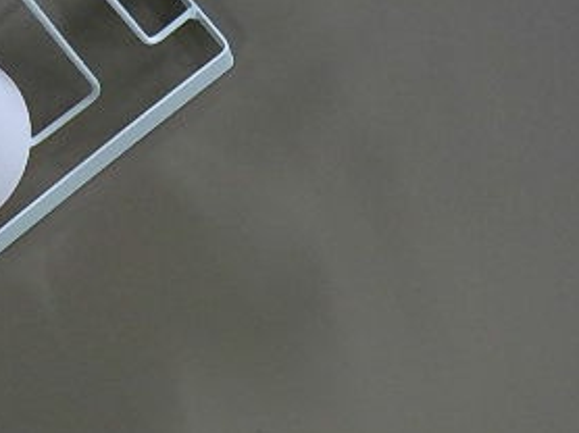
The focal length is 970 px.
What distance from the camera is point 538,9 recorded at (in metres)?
0.448

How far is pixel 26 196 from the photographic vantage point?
0.450 metres

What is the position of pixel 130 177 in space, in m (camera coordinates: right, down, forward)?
(-0.071, -0.017, 0.448)

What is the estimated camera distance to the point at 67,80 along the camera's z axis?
466mm

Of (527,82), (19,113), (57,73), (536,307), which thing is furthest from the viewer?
(57,73)

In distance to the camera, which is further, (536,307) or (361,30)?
(361,30)

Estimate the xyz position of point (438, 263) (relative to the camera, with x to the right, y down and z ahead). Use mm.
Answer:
(64, 20, 417)

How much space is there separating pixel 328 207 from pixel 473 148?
69 millimetres

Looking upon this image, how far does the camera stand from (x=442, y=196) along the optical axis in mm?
426

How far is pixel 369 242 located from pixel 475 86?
86mm

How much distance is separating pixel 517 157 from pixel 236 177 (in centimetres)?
12.5

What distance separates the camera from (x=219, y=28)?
46.5cm

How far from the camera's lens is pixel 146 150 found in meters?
0.451

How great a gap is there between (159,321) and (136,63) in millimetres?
123

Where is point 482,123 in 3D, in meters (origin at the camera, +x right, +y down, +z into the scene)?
(0.086, -0.041, 0.434)

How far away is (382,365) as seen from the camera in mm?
406

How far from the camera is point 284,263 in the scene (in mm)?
426

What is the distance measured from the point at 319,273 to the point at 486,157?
9.0cm

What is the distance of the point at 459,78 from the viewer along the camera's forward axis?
17.42 inches

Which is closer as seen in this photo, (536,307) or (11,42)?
(536,307)

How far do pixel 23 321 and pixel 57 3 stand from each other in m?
0.153

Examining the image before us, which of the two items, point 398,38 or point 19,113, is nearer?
point 19,113

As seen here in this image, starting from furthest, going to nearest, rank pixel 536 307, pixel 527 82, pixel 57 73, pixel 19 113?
pixel 57 73 > pixel 527 82 > pixel 536 307 > pixel 19 113
